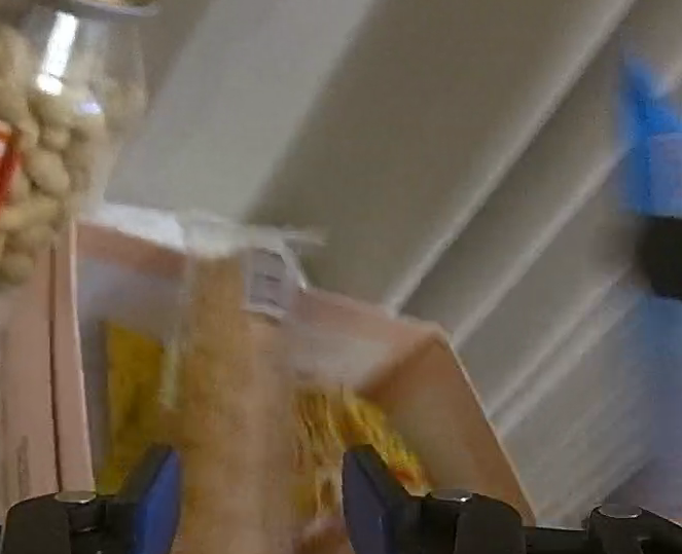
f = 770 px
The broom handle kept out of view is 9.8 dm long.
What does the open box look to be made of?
It seems to be made of cardboard.

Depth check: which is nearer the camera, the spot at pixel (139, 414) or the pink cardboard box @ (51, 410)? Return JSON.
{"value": "pink cardboard box @ (51, 410)"}

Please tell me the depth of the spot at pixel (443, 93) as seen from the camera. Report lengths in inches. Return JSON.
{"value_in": 17.3}

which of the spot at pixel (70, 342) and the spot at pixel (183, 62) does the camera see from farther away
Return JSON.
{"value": "spot at pixel (183, 62)"}

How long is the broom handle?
9.8 dm

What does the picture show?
A blurry view of a pink open box holding a tan, clear-wrapped package and yellow packages, with a clear jar at the upper left and gripper fingers along the bottom.

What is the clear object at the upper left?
It is a see-through jar filled with what look like peanuts in their shells.

